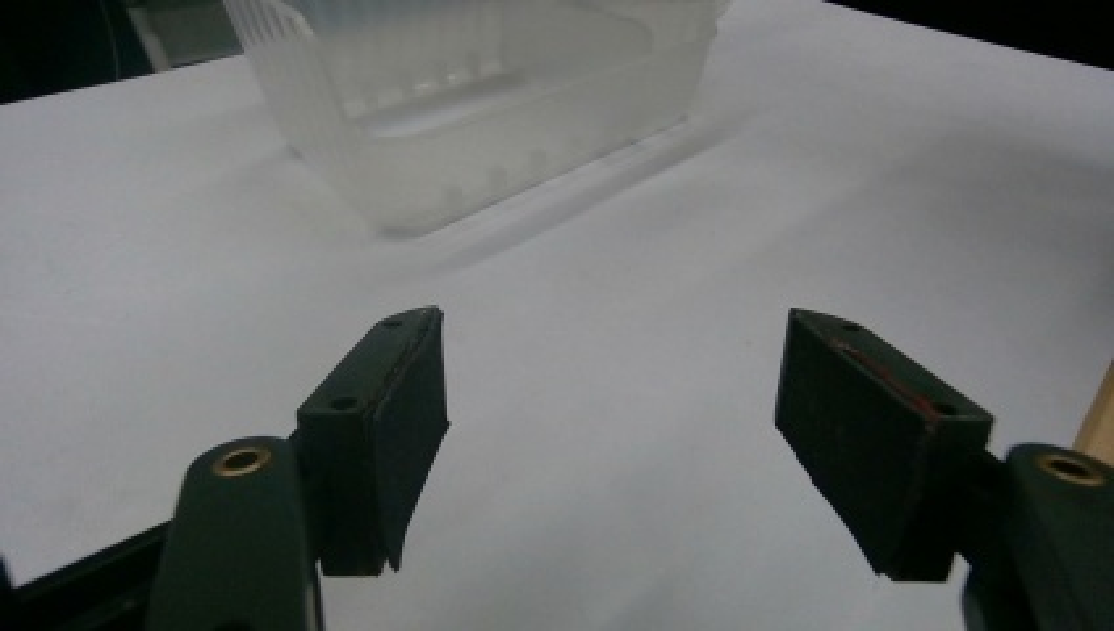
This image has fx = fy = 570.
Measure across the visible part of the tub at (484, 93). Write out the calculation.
Physical size ~ 22.8 cm
Opposite edges: (274, 116), (684, 116)
Size in pixels = 684 - 274 = 410 px
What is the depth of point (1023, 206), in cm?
30.0
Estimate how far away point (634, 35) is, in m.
0.301
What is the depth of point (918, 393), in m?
0.073
